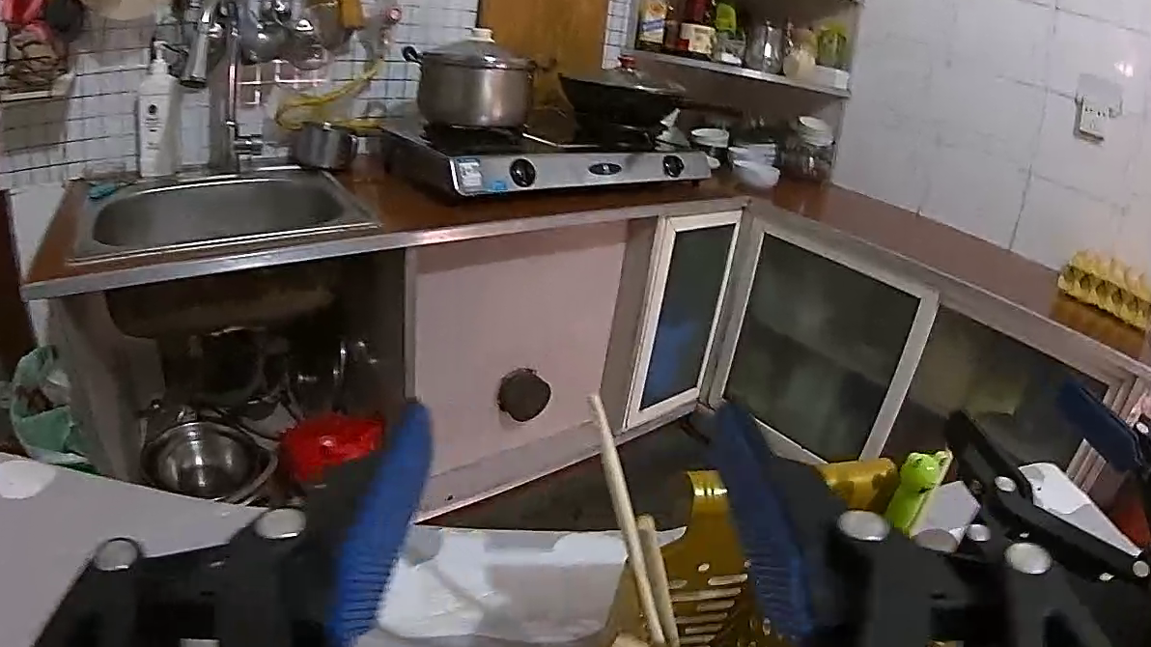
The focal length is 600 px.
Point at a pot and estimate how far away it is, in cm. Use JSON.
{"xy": [475, 84], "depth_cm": 112.6}
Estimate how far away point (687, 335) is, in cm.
154.8
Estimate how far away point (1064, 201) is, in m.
1.260
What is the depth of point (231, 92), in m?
1.062
